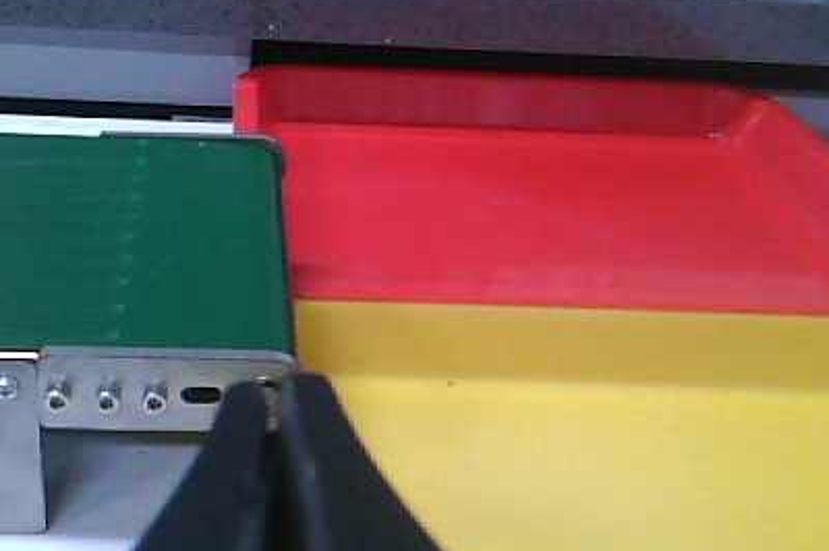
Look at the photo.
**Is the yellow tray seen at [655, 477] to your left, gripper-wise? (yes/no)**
No

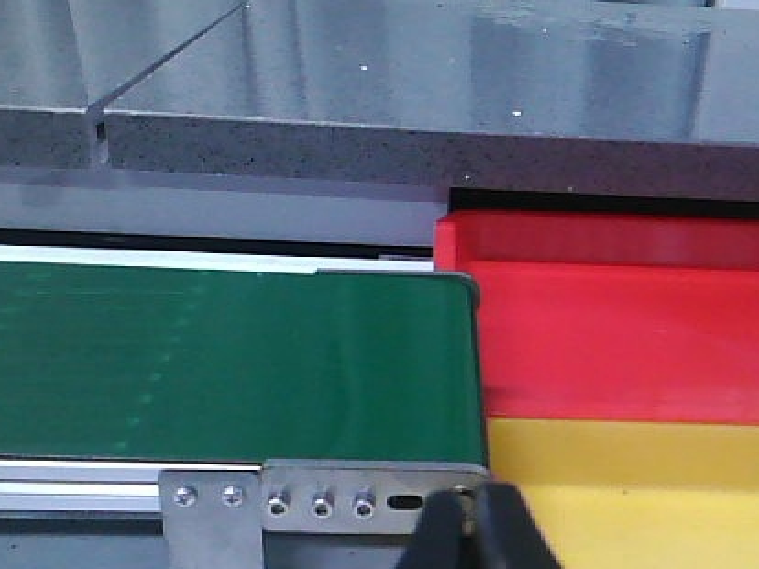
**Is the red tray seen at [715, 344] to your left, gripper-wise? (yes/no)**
No

